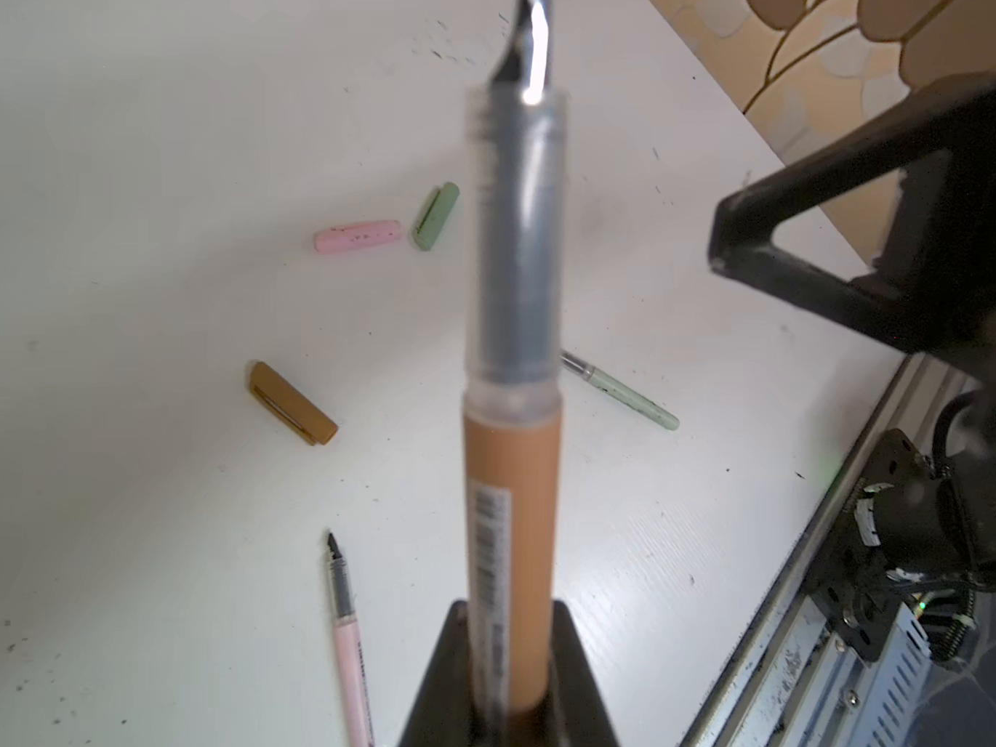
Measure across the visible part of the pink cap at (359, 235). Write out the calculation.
Actual span ~ 5.8 cm
Edges: (315, 243), (401, 228)
Span in pixels = sqrt((401 - 315)**2 + (243 - 228)**2) = 87 px
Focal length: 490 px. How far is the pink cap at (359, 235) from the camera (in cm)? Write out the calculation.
Depth = focal length * actual span / span in pixels = 490 * 5.8 / 87 = 32.7 cm
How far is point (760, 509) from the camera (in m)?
0.38
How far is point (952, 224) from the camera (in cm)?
12.3
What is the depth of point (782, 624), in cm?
35.4
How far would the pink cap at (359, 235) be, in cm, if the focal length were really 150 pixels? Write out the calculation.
Depth = focal length * actual span / span in pixels = 150 * 5.8 / 87 = 10.0 cm
